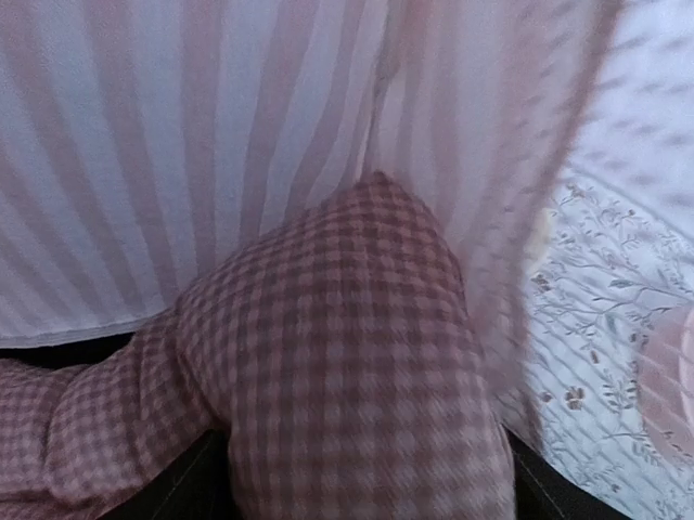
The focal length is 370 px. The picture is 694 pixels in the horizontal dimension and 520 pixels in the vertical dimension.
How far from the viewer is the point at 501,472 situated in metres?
0.068

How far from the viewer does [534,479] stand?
0.062 m
